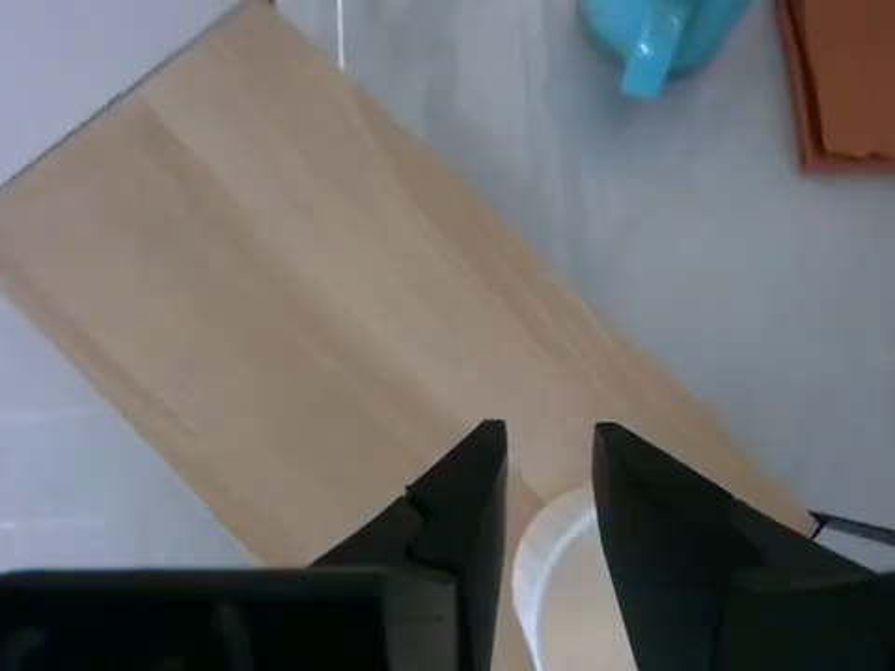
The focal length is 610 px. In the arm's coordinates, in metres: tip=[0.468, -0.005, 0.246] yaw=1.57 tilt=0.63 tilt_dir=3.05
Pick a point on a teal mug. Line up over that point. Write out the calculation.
Teal mug: pixel (664, 34)
Spot straight below the gripper: (489, 491)
Gap right in the image ≈ 0.095 m
Gap up in the image ≈ 0.247 m
Image right, in the arm's axes = (cos(yaw), sin(yaw)) = (cos(1.57), sin(1.57)) = (0.001, 1.000)
Image up, in the arm's axes = (-sin(yaw), cos(yaw)) = (-1.000, 0.001)
Move = gap right · image right + gap up · image up = 0.095 · (0.001, 1.000) + 0.247 · (-1.000, 0.001) = (-0.247, 0.095) m
Target = tip + move = (0.468, -0.005) + (-0.247, 0.095) = (0.221, 0.090) m
Length of the move = √((-0.247)² + 0.095²) = 0.265 m
Lined up before the move (within 0.02 m)? 0.265 ≥ 0.02, so no
